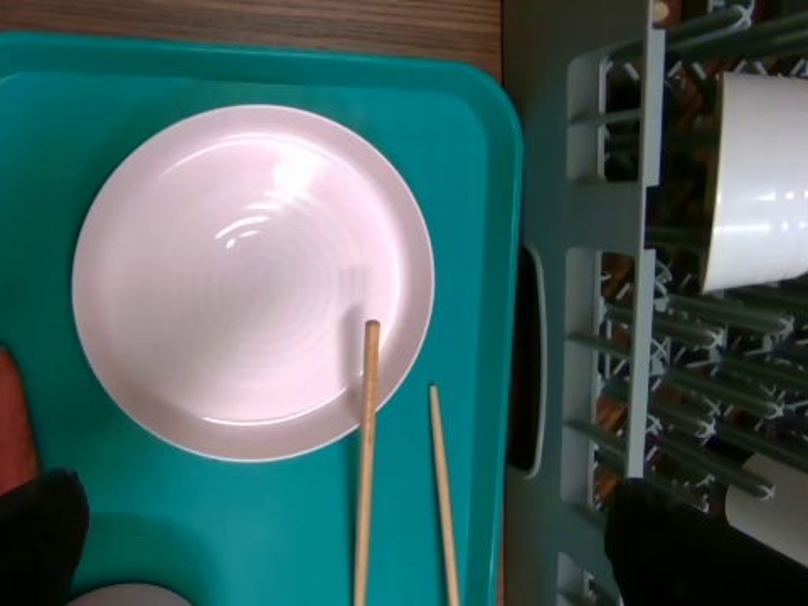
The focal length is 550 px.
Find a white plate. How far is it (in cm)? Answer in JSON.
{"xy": [255, 238], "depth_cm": 29.5}
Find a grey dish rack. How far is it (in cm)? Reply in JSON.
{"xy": [692, 379], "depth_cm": 37.6}
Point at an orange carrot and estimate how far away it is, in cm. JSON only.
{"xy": [12, 448], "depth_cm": 26.5}
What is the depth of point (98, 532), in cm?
30.3
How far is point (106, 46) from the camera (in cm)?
24.8
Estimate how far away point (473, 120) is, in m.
0.323
